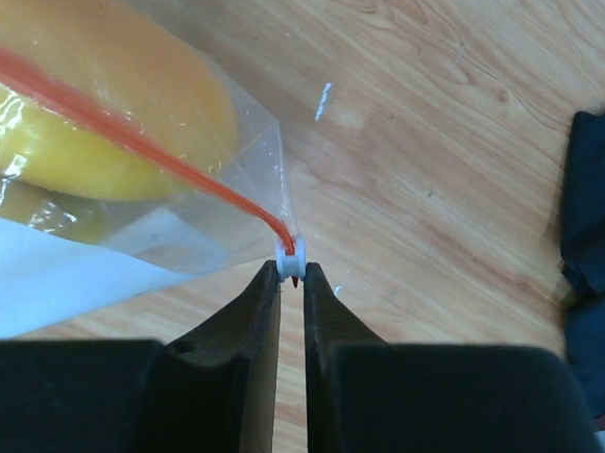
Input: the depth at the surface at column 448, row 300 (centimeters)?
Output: 33 cm
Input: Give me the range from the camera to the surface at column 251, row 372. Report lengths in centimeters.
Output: 6 cm
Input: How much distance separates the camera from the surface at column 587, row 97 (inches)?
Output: 12 in
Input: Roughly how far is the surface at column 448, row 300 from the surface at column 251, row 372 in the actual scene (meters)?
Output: 0.30 m
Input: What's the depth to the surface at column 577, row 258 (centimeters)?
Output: 30 cm
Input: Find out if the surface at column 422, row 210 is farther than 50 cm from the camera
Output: No
